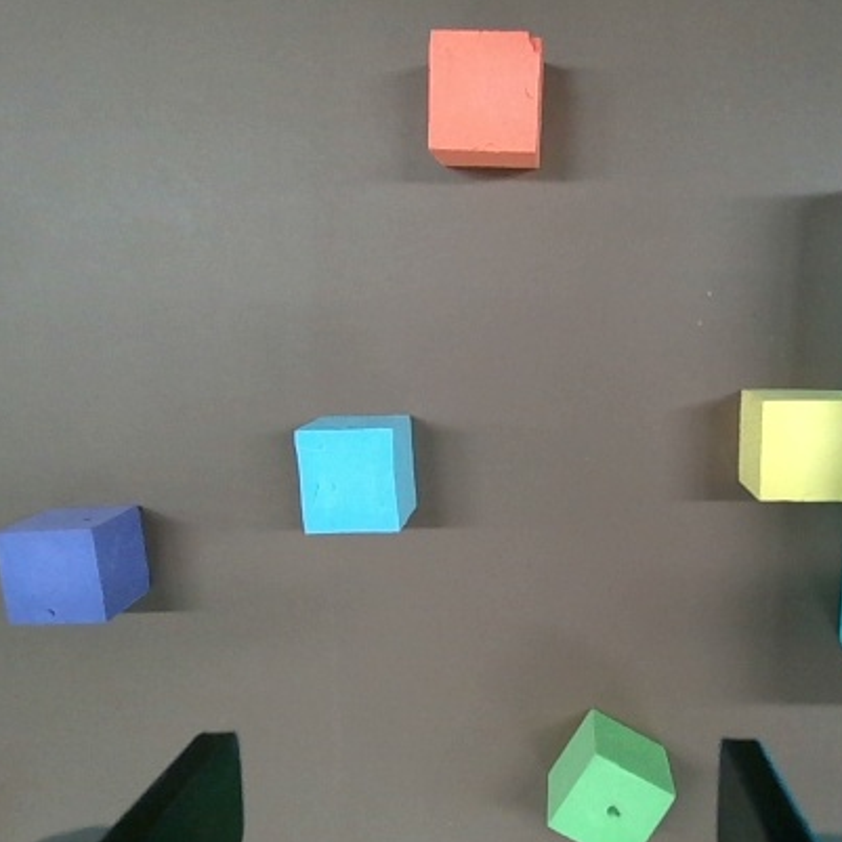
camera depth of the blue block located at (76, 561) (centimetres) = 49
fingertip-to-blue block located at (76, 561) lateral offset (centimetres) = 27 to the left
